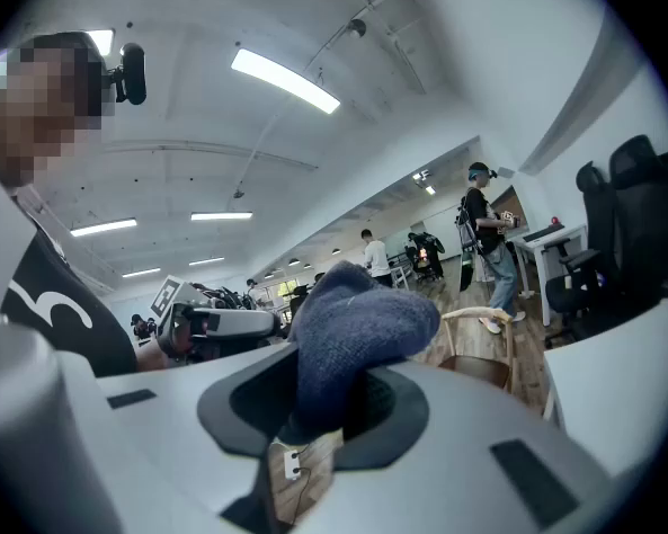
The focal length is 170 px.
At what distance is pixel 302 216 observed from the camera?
3.88 meters

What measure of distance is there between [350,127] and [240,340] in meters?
3.69

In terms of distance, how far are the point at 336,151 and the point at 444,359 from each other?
3.68 meters

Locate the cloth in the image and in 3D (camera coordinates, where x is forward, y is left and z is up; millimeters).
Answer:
(357, 320), at (81, -12, -26)

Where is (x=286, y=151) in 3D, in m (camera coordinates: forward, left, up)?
(2.732, 0.850, 2.154)

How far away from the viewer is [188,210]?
9.838ft

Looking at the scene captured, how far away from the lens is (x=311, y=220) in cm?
374.5

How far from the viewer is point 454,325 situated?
1.88m

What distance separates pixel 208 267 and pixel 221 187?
3169mm

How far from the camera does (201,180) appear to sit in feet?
8.15

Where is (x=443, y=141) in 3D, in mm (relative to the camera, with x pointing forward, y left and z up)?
(1914, -1602, 1780)

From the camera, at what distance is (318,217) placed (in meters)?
3.61

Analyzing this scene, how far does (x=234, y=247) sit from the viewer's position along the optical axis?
527.4 cm

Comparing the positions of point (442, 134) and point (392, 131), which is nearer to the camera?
point (442, 134)

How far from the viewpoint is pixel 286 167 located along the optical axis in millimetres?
3094

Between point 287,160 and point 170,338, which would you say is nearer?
point 170,338

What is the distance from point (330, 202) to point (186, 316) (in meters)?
3.47

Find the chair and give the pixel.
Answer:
[477, 370]

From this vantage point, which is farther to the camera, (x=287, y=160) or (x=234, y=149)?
(x=287, y=160)
